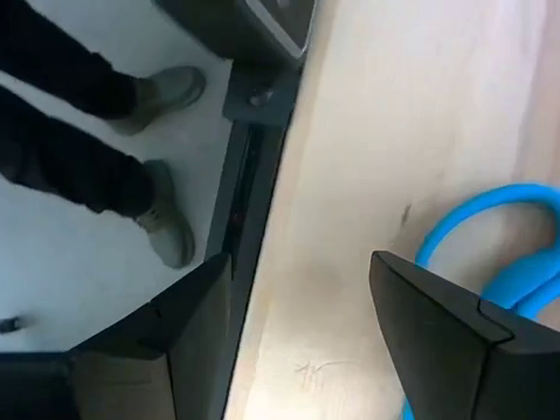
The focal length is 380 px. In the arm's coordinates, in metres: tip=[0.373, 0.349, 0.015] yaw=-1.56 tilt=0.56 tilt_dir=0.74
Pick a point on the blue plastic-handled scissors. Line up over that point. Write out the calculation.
Blue plastic-handled scissors: pixel (544, 275)
Where the gripper would land: (323, 267)
Offset right in the image ≈ 0.061 m
Offset up in the image ≈ -0.001 m
Image right, in the arm's axes = (cos(yaw), sin(yaw)) = (cos(-1.56), sin(-1.56)) = (0.011, -1.000)
Image up, in the arm's axes = (-sin(yaw), cos(yaw)) = (1.000, 0.011)
Move = offset right × image right + offset up × image up = 0.061 × (0.011, -1.000) + (-0.001) × (1.000, 0.011) = (0.000, -0.061) m
Goal = tip + move = (0.373, 0.349) + (0.000, -0.061) = (0.373, 0.288) m
Length of the move = √(0.000² + (-0.061)²) = 0.061 m
Already lined up (within 0.02 m)? 0.061 ≥ 0.02, so no
